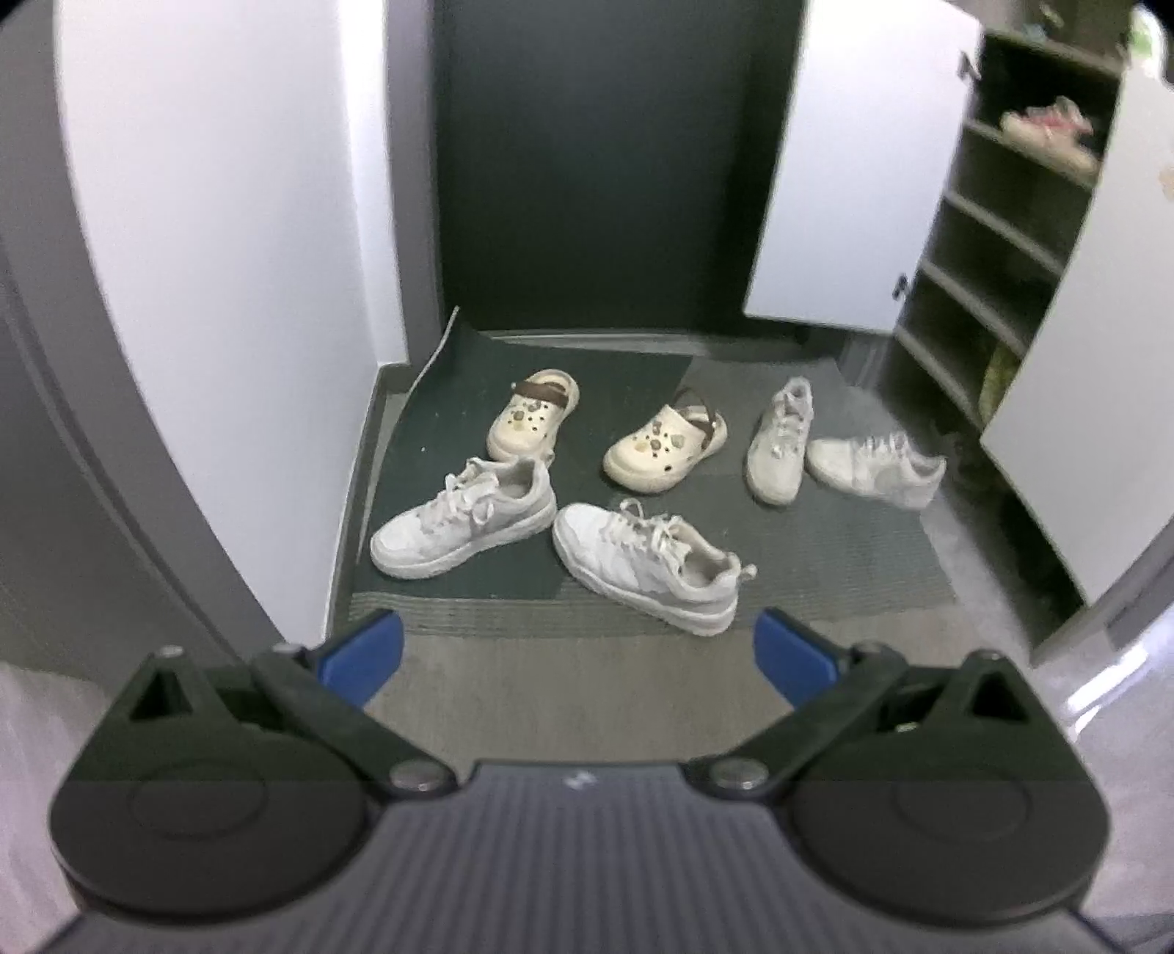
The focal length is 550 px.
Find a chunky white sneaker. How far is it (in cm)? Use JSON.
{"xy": [491, 505], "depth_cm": 73.4}
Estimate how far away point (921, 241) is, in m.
0.851
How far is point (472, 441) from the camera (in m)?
0.949
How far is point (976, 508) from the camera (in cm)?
90.6
